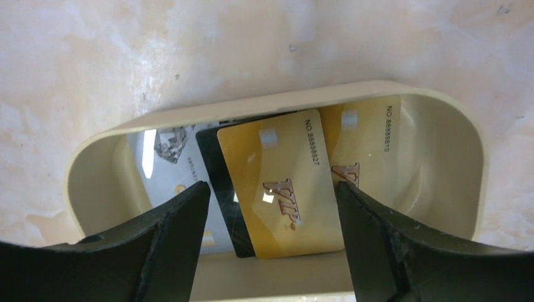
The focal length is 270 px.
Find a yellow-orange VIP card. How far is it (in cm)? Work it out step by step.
Position in the image: (273, 147)
Edges: (237, 197), (331, 178)
Size in the image = √((331 − 237)² + (197 − 178)²) = 96 px
Actual size ≈ 5.1 cm
Distance = focal length × actual size ÷ size in the image = 270 × 5.1 ÷ 96 = 14.3 cm
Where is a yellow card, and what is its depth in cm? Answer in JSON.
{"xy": [360, 123], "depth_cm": 13.5}
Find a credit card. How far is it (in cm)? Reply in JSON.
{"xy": [165, 151], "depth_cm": 14.9}
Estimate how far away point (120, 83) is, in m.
0.150
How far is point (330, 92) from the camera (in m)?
0.129
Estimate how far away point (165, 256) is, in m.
0.092
